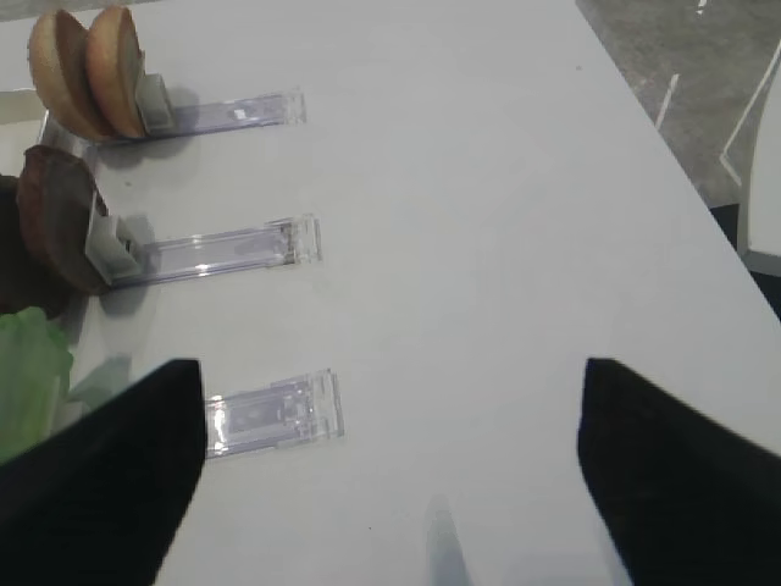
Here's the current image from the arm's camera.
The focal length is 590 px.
lettuce in view: Y
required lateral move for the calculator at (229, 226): no calculator in view
